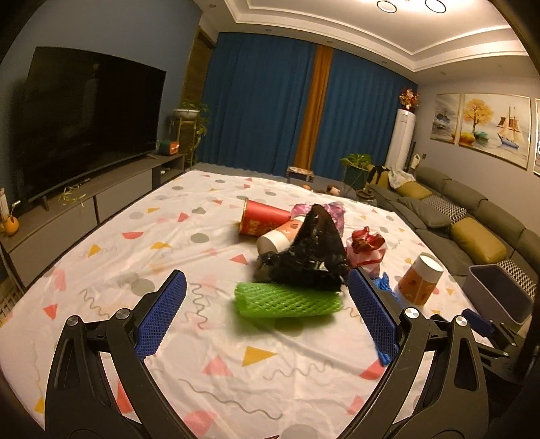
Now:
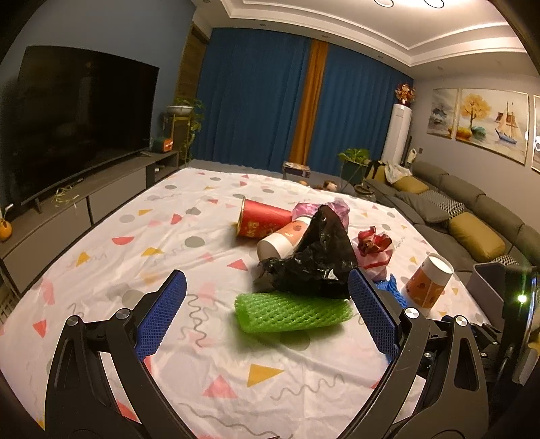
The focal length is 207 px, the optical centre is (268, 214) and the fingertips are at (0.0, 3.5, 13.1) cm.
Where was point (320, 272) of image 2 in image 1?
[311, 263]
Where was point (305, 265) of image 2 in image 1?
[298, 257]
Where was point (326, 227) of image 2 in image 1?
[318, 223]
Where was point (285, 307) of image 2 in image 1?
[279, 295]
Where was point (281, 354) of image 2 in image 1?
[275, 339]
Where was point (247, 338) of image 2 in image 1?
[244, 322]
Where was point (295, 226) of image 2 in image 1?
[292, 224]
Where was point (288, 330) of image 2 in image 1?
[281, 316]
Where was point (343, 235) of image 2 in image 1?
[334, 231]
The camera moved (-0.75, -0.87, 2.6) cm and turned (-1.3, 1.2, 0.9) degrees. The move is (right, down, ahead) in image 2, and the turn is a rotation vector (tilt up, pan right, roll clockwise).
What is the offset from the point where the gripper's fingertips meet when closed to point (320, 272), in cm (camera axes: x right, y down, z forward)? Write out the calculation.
Same point in image 1: (311, 263)
Lens distortion: small
With the camera's turn undone = (311, 263) rotated by (1.3, -1.2, -0.9) degrees = (307, 257)
Parallax in y = 257 - 272 = -15 px
Pixels from centre = 257 - 214 = 43 px
Depth = (focal length * move down - pixels from centre * move ahead) / parallax = (207 * (-0.87) - 43 * 2.6) / (-15) = (-180.09 - 111.8) / (-15) = -291.89 / (-15) = 19.5 cm
Right of the camera: about 5.1 cm
Down from the camera: about 5.7 cm
From the fingertips = (right, down, depth) - fingertips = (5.1, 5.7, 19.5) - (0.0, 3.5, 13.1) = (5.1, 2.2, 6.4) cm
Is that point where the fingertips would close? no
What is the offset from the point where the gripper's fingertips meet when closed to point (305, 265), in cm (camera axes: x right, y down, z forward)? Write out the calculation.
Same point in image 1: (298, 257)
Lens distortion: too large to triangulate
Depth: about 19.8 cm
Right of the camera = (x - centre x) * depth / focal length = (305 - 268) * 19.8 / 207 = 3.5 cm
Down from the camera = (y - centre y) * depth / focal length = (265 - 214) * 19.8 / 207 = 4.9 cm
From the fingertips = (right, down, depth) - fingertips = (3.5, 4.9, 19.8) - (0.0, 3.5, 13.1) = (3.5, 1.4, 6.7) cm
Is that point where the fingertips would close? no
